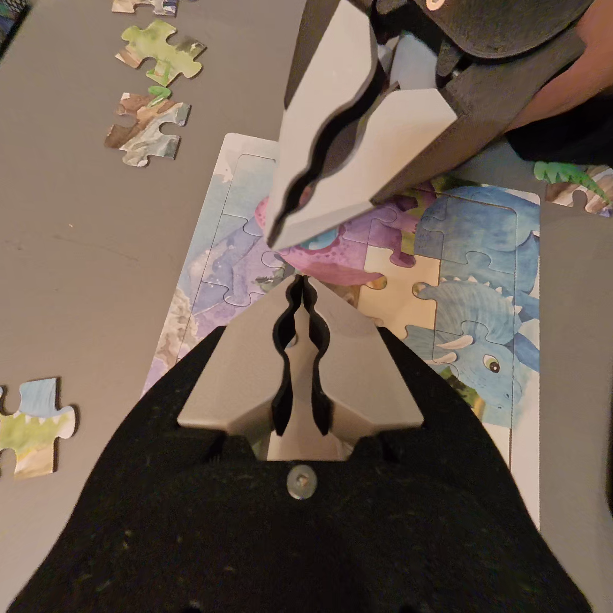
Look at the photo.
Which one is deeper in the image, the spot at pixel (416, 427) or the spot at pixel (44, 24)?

spot at pixel (44, 24)

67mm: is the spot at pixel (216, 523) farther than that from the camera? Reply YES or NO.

NO

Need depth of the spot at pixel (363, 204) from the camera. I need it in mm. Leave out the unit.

116

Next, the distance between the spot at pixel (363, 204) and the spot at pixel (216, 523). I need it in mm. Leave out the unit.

117

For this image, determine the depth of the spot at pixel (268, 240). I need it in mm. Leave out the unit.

150

